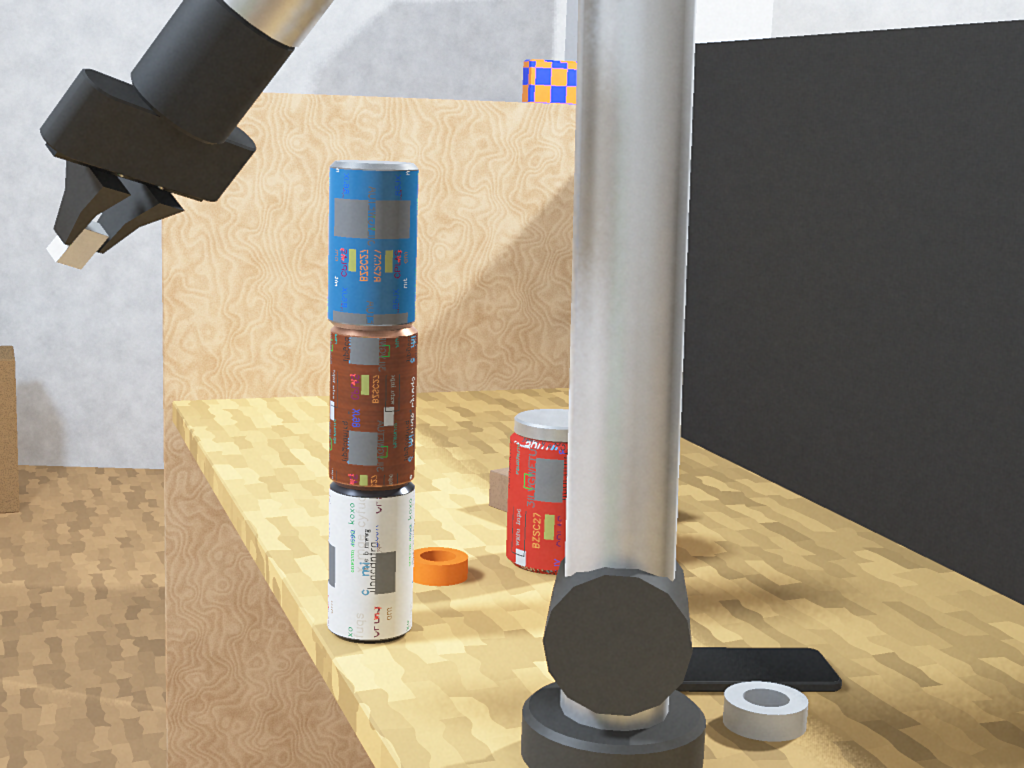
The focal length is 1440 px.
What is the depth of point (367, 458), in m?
1.075
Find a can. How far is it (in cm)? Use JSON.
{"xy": [372, 408], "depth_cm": 106.8}
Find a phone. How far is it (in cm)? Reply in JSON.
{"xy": [759, 668], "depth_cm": 106.4}
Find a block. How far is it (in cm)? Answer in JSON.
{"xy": [79, 247], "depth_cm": 88.7}
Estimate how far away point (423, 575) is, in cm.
124.8
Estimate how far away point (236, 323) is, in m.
1.989
